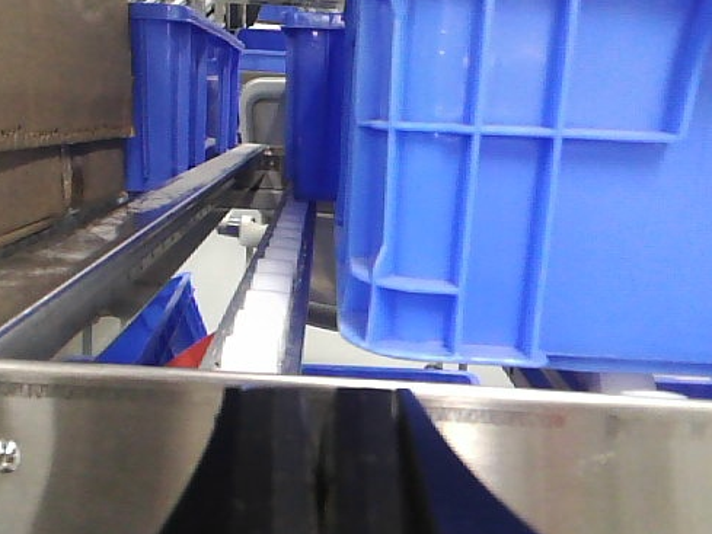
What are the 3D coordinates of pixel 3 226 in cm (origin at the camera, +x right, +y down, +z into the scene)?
(-19.2, -2.2, 38.3)

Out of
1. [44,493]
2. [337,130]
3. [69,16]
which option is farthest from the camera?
[337,130]

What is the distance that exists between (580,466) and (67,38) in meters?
0.408

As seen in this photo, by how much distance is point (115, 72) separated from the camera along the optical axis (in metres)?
0.575

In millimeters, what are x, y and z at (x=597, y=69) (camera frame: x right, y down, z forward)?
(80, -66, 244)

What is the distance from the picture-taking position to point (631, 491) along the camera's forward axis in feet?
0.686

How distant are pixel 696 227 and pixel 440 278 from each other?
0.093m

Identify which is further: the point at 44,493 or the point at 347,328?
the point at 347,328

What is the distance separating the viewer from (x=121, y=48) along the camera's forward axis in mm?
584

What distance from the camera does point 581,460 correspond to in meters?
0.208

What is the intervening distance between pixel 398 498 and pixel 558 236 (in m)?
0.192

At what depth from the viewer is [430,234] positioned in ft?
0.856

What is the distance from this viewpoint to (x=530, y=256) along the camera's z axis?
264 millimetres

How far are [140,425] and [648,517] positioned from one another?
0.144 m

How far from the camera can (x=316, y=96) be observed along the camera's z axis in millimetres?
644

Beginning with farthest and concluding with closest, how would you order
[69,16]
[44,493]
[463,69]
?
[69,16]
[463,69]
[44,493]

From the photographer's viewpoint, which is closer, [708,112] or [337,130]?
[708,112]

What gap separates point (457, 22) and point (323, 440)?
18.1 cm

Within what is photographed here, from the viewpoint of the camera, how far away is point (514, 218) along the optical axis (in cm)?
26.0

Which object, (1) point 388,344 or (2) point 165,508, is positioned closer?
(2) point 165,508

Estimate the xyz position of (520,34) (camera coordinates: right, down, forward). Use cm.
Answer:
(5.4, -7.7, 23.8)

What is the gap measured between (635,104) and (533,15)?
47 mm

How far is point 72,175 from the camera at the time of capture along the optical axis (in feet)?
1.605
